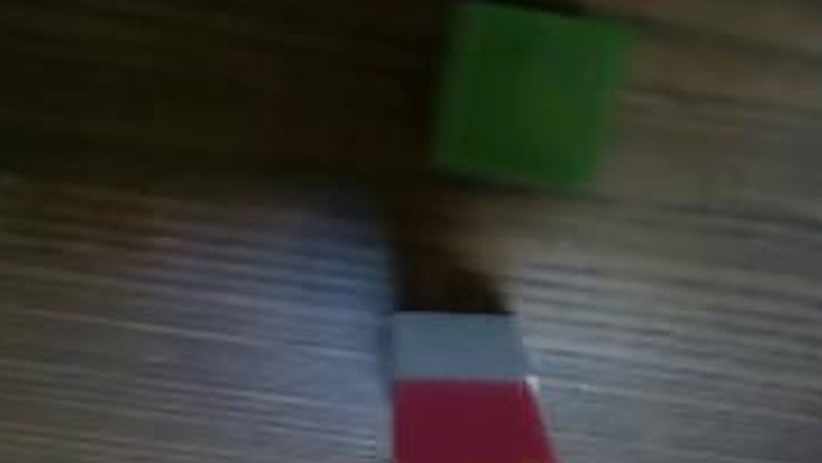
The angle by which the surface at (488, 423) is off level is 88°.
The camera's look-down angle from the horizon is 72°.
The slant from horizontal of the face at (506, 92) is 1°.
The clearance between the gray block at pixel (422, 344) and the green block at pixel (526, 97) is 3 cm.
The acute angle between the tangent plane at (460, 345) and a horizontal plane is 89°.
